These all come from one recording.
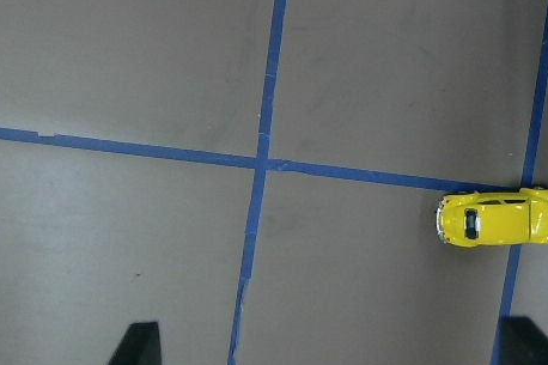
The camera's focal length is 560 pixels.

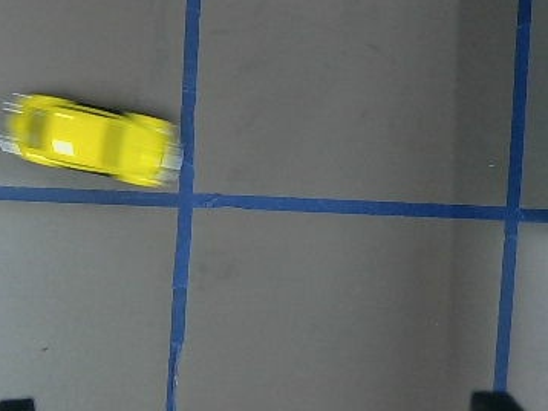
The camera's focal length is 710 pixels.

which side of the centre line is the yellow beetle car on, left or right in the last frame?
left
